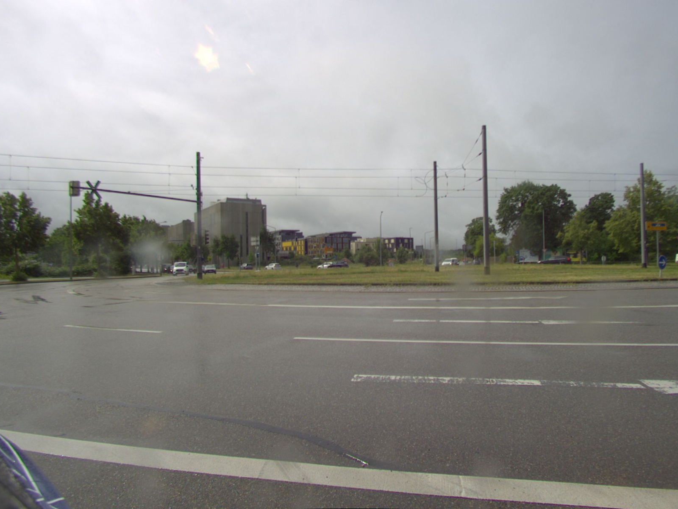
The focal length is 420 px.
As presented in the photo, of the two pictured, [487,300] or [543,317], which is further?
[487,300]

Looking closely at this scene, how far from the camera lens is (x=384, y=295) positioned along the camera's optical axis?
1463cm

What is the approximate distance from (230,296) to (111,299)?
5.01 metres

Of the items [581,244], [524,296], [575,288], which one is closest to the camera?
[524,296]

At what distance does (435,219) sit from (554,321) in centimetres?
2580

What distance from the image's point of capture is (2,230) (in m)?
45.1

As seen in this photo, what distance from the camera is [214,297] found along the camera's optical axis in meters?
16.3

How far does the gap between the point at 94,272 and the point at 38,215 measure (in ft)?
76.5

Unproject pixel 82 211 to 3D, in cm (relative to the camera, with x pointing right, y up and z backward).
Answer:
(-3220, 526, -5460)

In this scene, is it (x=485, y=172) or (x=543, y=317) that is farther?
(x=485, y=172)

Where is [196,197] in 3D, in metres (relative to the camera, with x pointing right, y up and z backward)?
(-9.21, 3.62, -27.86)

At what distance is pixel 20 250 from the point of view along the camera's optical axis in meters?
44.9

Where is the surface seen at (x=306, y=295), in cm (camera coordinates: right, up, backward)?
(-119, -148, -1559)

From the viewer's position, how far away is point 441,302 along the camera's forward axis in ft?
39.6

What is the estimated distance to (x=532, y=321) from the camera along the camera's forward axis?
8.37m

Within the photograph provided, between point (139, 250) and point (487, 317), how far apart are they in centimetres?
7734

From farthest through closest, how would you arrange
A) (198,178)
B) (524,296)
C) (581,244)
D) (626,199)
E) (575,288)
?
(581,244), (626,199), (198,178), (575,288), (524,296)

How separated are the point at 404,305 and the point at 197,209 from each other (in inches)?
860

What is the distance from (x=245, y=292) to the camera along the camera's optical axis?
1788 centimetres

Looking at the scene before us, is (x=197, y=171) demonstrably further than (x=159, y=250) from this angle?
No

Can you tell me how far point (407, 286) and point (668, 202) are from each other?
191 feet

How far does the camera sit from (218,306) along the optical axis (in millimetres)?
12675

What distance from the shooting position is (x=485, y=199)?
80.8ft
